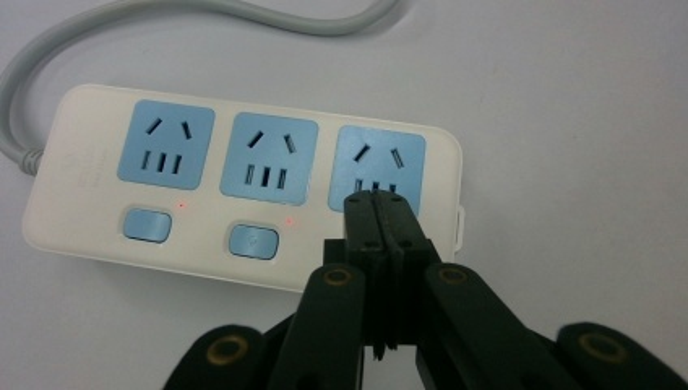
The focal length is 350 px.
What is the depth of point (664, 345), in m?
0.146
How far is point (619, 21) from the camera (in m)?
0.179
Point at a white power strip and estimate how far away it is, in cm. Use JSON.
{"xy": [244, 187], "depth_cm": 13.5}
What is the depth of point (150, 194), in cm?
13.6
